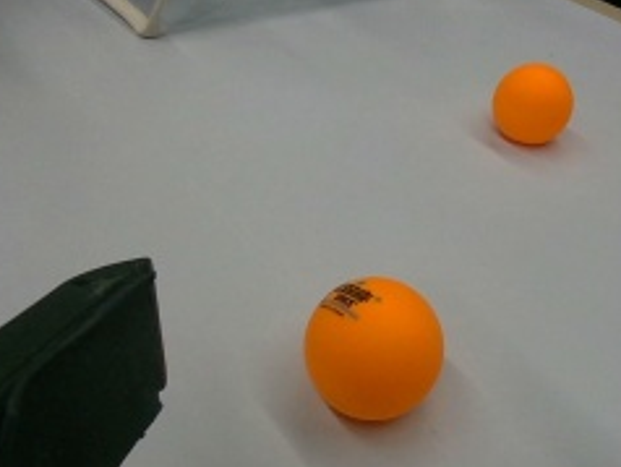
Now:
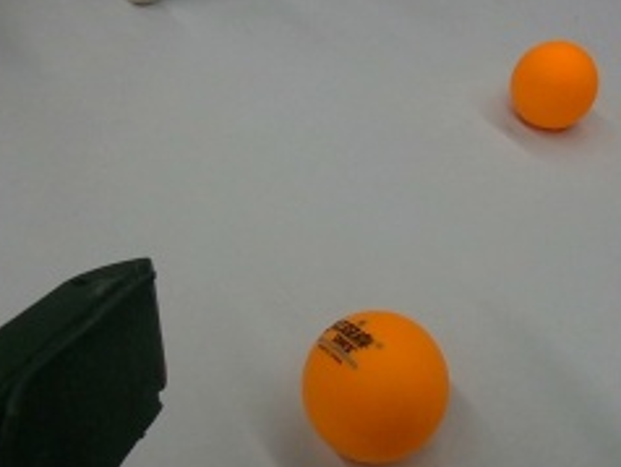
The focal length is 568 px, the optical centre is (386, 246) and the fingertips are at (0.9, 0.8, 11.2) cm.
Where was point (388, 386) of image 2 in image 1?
[386, 337]
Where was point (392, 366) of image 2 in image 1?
[390, 318]
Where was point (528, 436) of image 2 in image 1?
[519, 407]
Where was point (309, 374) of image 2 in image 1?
[312, 331]
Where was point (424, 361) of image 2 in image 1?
[420, 317]
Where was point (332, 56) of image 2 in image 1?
[325, 82]
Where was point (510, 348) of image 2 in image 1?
[499, 330]
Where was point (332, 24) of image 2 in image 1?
[325, 56]
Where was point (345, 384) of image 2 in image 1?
[346, 335]
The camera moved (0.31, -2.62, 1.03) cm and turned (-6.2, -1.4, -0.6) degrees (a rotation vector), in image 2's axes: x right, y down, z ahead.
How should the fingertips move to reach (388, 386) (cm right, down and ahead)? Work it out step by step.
Same point in image 1: (386, 337)
Lens distortion: small
With the camera's turn undone = (386, 337) rotated by (6.2, 1.4, 0.6) degrees = (399, 275)
Shift in y = 275 − 386 = -111 px
Pixels from centre = 275 − 246 = 29 px
Depth = (focal length × move down − pixels from centre × move ahead) ÷ shift = (568 × (-2.62) − 29 × 1.03) ÷ (-111) = (-1488.16 − 29.87) ÷ (-111) = -1518.03 ÷ (-111) = 13.7 cm
Right of the camera = (x − centre x) × depth ÷ focal length = (388 − 386) × 13.7 ÷ 568 = 0.0 cm
Down from the camera = (y − centre y) × depth ÷ focal length = (386 − 246) × 13.7 ÷ 568 = 3.4 cm
Offset = (right, down, depth) − fingertips = (0.0, 3.4, 13.7) − (0.9, 0.8, 11.2) = (-0.9, 2.6, 2.5) cm
Between the fingers? no
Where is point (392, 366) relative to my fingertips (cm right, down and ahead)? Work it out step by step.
Same point in image 1: (390, 318)
Lens distortion: small
With the camera's turn undone = (390, 318) rotated by (6.2, 1.4, 0.6) degrees = (403, 256)
Shift in y = 256 − 366 = -110 px
Pixels from centre = 256 − 246 = 10 px
Depth = (focal length × move down − pixels from centre × move ahead) ÷ shift = (568 × (-2.62) − 10 × 1.03) ÷ (-110) = (-1488.16 − 10.3) ÷ (-110) = -1498.46 ÷ (-110) = 13.6 cm
Right of the camera = (x − centre x) × depth ÷ focal length = (392 − 386) × 13.6 ÷ 568 = 0.1 cm
Down from the camera = (y − centre y) × depth ÷ focal length = (366 − 246) × 13.6 ÷ 568 = 2.9 cm
Offset = (right, down, depth) − fingertips = (0.1, 2.9, 13.6) − (0.9, 0.8, 11.2) = (-0.8, 2.1, 2.4) cm
Between the fingers? no
